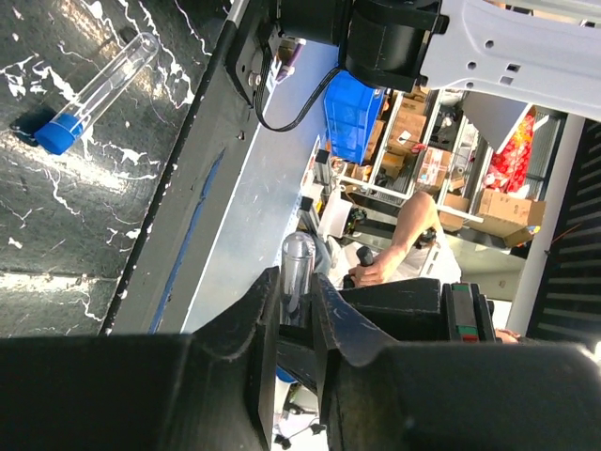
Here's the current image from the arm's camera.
- Tell me how wide the test tube at x=82, y=112 is.
- 1.6 centimetres
